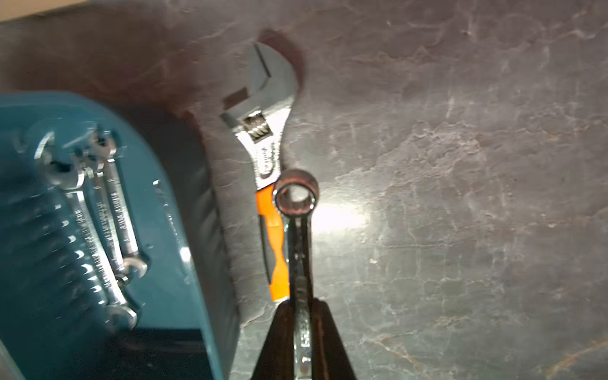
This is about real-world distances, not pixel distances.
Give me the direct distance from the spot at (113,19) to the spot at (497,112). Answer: 258mm
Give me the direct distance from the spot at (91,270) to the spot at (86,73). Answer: 166mm
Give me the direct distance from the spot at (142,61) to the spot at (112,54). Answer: 22mm
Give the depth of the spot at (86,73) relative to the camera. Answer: 173mm
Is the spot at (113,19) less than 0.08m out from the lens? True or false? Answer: false
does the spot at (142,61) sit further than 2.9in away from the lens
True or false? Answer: true
